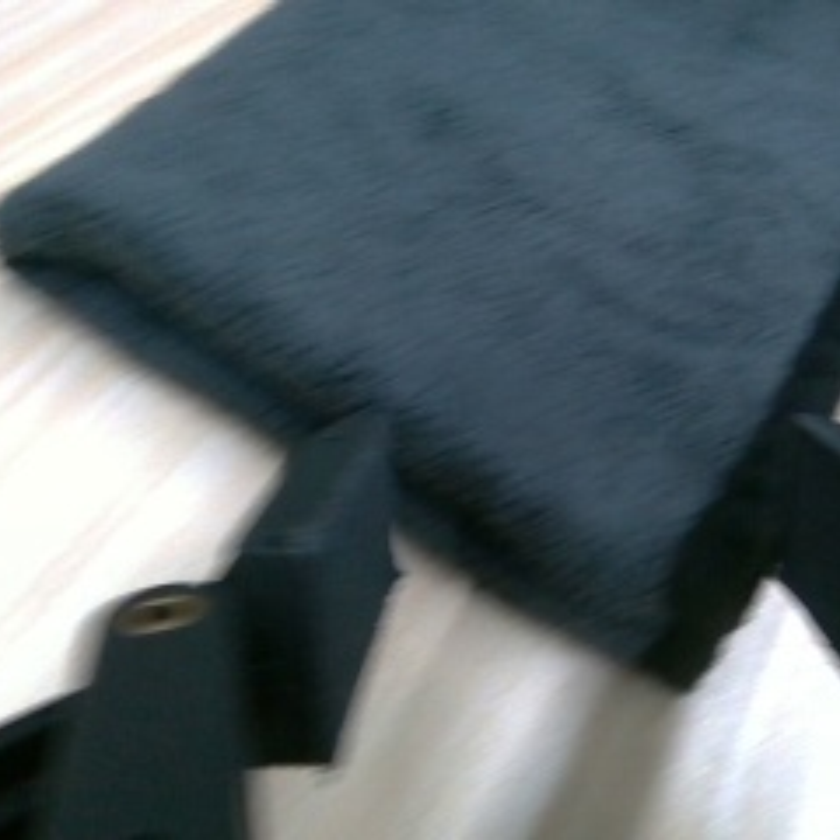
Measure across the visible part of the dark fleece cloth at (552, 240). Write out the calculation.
Physical size ≈ 14.5 cm
Edges: (189, 74), (797, 352)
Size in the image = √((797 − 189)² + (352 − 74)²) = 669 px
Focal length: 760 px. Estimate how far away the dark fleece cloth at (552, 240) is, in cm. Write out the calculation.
Depth = focal length × physical size / size in the image = 760 × 14.5 / 669 = 16.5 cm
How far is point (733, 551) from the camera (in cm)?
11.4
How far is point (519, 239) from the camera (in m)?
0.157
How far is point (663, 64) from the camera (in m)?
0.191
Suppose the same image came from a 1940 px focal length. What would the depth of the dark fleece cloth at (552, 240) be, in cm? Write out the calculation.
Depth = focal length × physical size / size in the image = 1940 × 14.5 / 669 = 42.0 cm
